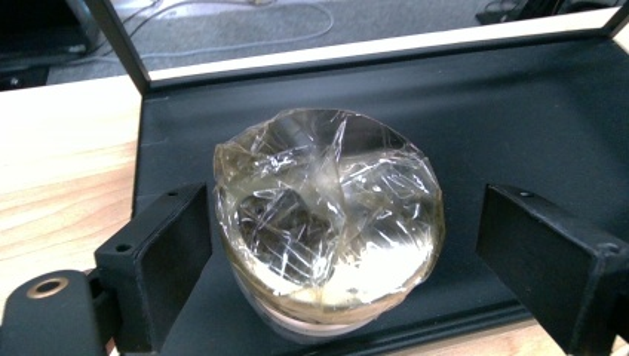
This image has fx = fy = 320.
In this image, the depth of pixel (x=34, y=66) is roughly 44 inches.
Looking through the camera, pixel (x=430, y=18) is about 55 inches away.
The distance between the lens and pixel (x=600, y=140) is 9 inches.
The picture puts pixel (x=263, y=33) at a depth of 52 inches.
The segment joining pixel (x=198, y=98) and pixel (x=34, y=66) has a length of 52 inches.
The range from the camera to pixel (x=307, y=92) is 9 inches.
